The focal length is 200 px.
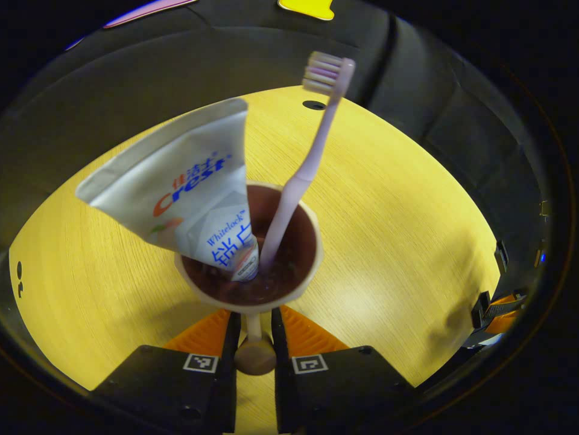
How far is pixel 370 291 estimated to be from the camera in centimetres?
19.0

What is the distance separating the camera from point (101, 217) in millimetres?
174

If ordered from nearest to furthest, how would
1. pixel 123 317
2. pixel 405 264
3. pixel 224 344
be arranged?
pixel 224 344
pixel 123 317
pixel 405 264

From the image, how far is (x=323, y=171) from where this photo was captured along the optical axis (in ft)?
0.859

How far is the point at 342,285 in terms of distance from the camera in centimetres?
19.0

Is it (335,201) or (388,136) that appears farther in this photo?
(388,136)

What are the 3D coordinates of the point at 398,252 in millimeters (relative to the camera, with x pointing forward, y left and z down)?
(219, -143, 49)

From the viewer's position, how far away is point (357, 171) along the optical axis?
0.893 ft

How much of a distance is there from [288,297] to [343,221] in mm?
165

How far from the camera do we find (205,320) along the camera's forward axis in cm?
10.1

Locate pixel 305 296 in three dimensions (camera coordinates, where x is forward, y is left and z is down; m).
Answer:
(0.179, -0.019, 0.090)

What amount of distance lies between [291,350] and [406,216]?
0.835 ft

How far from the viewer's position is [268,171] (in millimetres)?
250

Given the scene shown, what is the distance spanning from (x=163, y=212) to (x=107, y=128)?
0.364 m

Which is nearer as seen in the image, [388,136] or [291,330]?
[291,330]

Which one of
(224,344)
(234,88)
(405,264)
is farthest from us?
(234,88)

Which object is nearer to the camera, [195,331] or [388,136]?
[195,331]

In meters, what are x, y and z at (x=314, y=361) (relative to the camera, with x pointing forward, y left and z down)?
(0.059, -0.014, 0.068)

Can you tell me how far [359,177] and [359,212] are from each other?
0.221 ft

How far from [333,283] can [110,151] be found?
1.475ft

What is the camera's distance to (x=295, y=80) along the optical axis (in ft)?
1.247

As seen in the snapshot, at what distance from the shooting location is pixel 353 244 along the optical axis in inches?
8.44

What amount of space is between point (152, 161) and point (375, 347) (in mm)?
259
